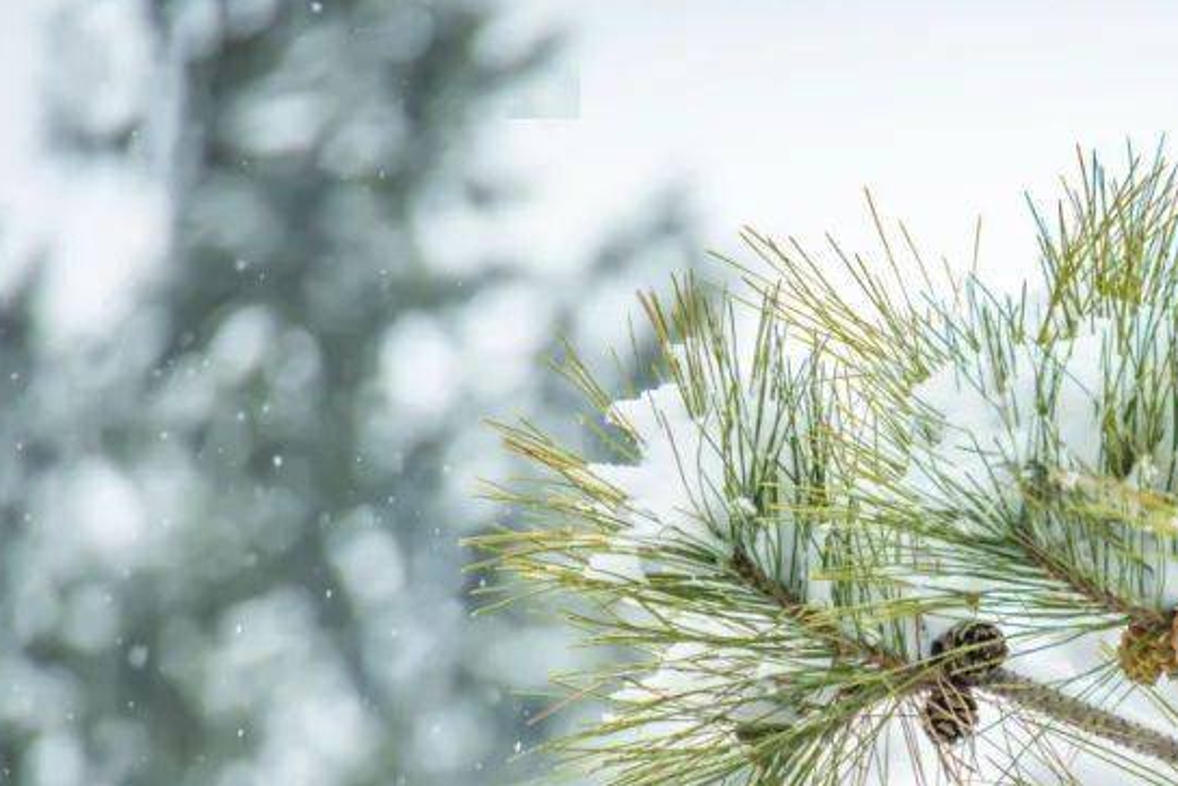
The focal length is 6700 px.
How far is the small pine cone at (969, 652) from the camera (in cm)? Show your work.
Edge pixels: (930, 652), (1008, 652)
Physical span ≈ 3.7 cm
Span in pixels = 1008 - 930 = 78 px
Distance from the camera = focal length × physical span / span in pixels = 6700 × 3.7 / 78 = 317.8 cm
